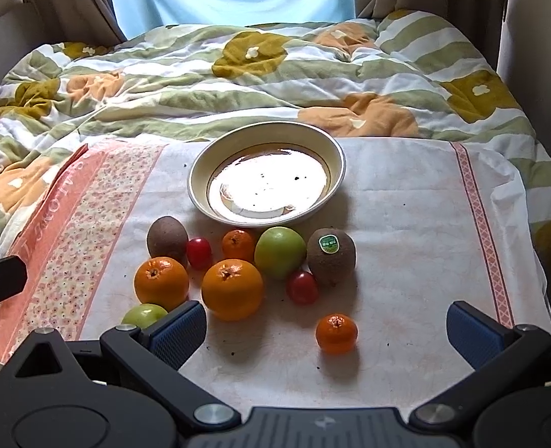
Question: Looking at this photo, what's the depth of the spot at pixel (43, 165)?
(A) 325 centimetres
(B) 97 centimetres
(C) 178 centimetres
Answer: B

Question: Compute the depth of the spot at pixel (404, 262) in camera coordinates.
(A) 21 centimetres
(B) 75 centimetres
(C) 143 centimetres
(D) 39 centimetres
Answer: D

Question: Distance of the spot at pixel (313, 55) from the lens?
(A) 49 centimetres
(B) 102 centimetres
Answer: B

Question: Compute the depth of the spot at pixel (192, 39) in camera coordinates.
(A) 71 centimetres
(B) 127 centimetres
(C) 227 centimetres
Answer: B

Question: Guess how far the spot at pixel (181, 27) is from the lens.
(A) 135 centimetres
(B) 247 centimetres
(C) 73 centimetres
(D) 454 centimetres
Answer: A

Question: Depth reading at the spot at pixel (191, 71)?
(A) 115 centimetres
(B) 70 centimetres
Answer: A

